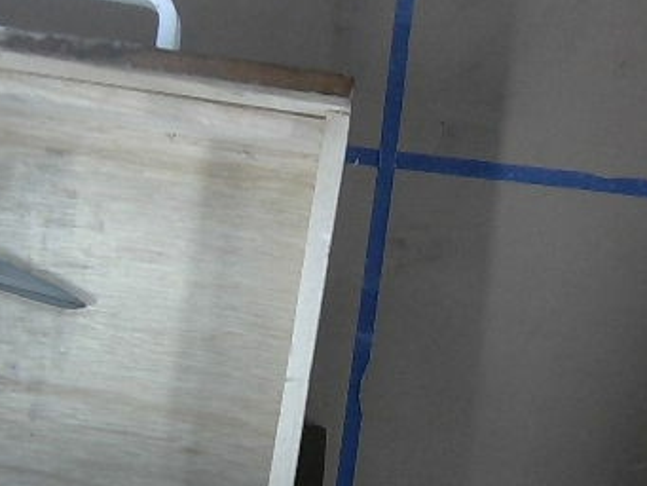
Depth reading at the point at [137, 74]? ~341 millimetres
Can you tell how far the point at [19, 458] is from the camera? ~392 millimetres
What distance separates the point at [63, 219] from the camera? ~399 millimetres
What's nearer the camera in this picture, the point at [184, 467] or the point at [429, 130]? the point at [184, 467]
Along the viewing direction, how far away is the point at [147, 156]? ~400 millimetres
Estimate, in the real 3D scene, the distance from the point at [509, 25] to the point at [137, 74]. ~239 millimetres
